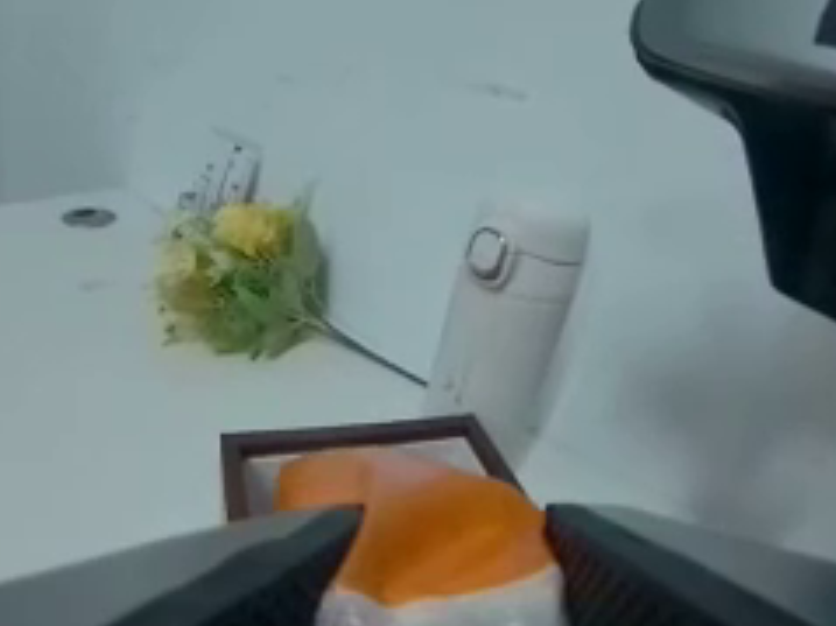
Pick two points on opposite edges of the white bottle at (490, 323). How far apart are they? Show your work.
Actual size ≈ 5.7 cm
Edge pixels: (450, 312), (557, 342)
Size in pixels = √((557 - 450)² + (342 - 312)²) = 111 px
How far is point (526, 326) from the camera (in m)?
0.26
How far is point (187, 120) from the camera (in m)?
0.56
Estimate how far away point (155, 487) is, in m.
0.28
